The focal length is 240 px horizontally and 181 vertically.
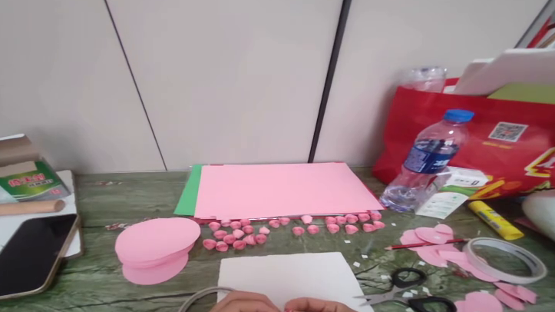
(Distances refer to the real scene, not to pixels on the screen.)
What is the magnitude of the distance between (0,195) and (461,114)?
0.760 m

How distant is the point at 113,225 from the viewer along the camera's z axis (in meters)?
0.366

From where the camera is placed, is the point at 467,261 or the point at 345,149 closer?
the point at 467,261

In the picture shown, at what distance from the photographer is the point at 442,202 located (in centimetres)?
42.3

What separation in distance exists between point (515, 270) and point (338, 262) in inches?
9.91

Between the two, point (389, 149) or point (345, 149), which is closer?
point (389, 149)

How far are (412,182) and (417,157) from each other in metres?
0.072

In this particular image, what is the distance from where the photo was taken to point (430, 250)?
1.186 feet

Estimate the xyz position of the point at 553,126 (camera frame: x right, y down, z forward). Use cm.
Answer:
(38.2, -4.9, 39.0)

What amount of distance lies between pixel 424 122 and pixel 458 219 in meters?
0.242

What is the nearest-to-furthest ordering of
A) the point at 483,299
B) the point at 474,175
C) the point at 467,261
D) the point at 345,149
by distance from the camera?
the point at 483,299 < the point at 467,261 < the point at 474,175 < the point at 345,149

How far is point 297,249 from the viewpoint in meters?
0.346

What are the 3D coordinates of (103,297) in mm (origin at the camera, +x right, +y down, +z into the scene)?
(-214, 228, 245)

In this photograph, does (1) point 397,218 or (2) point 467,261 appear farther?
(1) point 397,218

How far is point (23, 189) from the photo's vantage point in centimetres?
36.5

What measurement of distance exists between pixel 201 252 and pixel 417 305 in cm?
29.0

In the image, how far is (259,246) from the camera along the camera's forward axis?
346 millimetres

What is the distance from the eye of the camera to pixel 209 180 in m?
0.520

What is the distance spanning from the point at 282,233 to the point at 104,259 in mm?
268

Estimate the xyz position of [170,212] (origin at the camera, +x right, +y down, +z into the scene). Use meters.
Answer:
(-0.195, 0.134, 0.411)

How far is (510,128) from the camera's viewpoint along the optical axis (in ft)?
1.357

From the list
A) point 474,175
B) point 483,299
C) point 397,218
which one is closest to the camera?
point 483,299

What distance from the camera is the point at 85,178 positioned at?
19.44 inches
